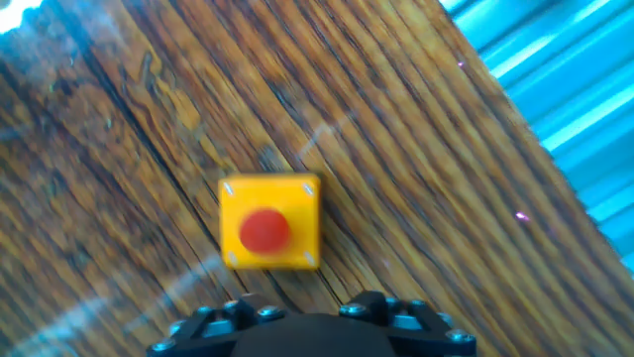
Looking at this photo, what's the depth of the point at column 380, row 94 (mm)? Just the number.
=> 391
Which has the larger depth value, the point at column 292, row 265 or the point at column 30, row 200?
=> point at column 30, row 200
How much distance separates the camera from the point at column 159, row 82 (mm)? Just the number.
=> 407
